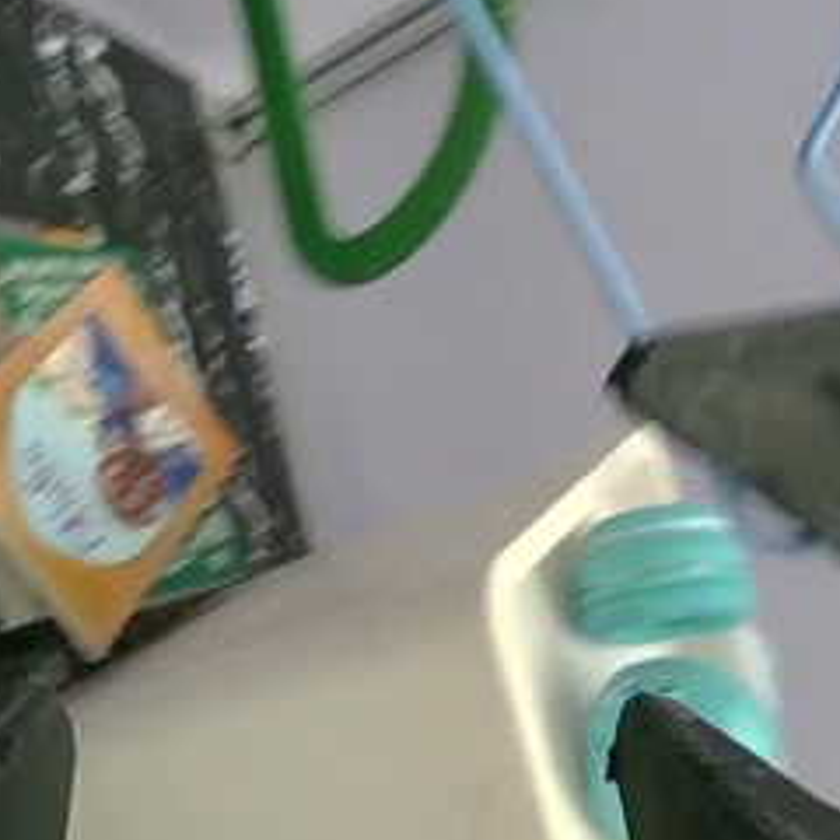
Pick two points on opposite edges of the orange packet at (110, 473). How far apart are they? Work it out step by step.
Actual size ≈ 12.9 cm
Endpoints: (10, 350), (174, 551)
Size in pixels = sqrt((174 - 10)^2 + (551 - 350)^2) = 259 px
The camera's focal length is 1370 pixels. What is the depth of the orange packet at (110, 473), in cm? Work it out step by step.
Distance = focal length * actual size / size in pixels = 1370 * 12.9 / 259 = 68.2 cm
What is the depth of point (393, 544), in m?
0.666
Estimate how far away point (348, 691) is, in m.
0.513
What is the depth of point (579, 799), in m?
0.575
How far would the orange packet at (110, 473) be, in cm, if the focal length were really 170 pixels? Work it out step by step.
Distance = focal length * actual size / size in pixels = 170 * 12.9 / 259 = 8.5 cm
